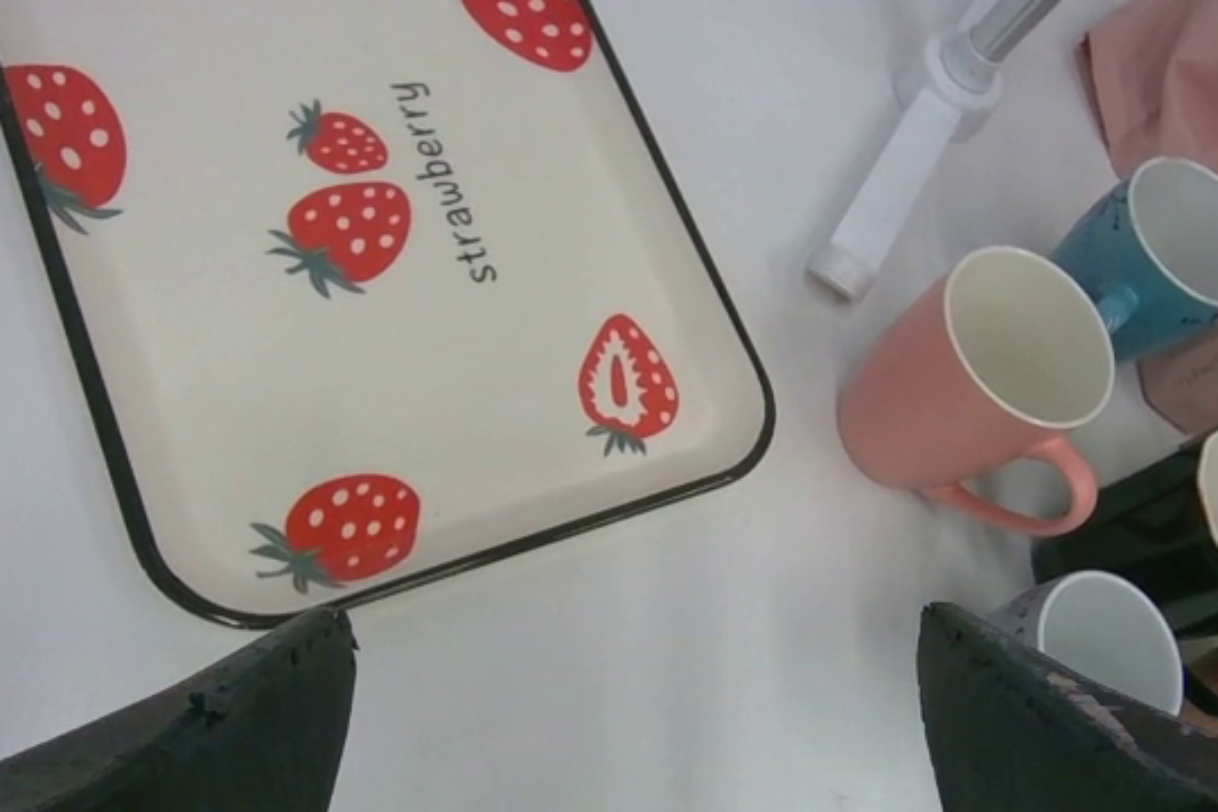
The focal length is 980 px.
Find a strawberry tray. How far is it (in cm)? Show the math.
Location: (420, 368)
Edge pixels: (61, 314), (646, 128)
Size in pixels = √((646 - 61)² + (314 - 128)²) = 614 px
Actual size ≈ 27.2 cm
Distance from the camera = focal length · actual size / size in pixels = 980 · 27.2 / 614 = 43.4 cm
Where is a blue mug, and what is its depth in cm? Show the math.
Location: (1164, 251)
Edge pixels: (1119, 184), (1210, 325)
Size in pixels = √((1210 - 1119)² + (325 - 184)²) = 168 px
Actual size ≈ 7.5 cm
Distance from the camera = focal length · actual size / size in pixels = 980 · 7.5 / 168 = 43.8 cm
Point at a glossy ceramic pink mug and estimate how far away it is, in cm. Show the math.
Location: (925, 443)
Edge pixels: (947, 505), (1037, 256)
Size in pixels = √((1037 - 947)² + (505 - 256)²) = 265 px
Actual size ≈ 11.3 cm
Distance from the camera = focal length · actual size / size in pixels = 980 · 11.3 / 265 = 41.8 cm
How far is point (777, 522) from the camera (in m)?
0.437
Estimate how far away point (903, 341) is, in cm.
40.4
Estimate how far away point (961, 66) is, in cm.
53.5
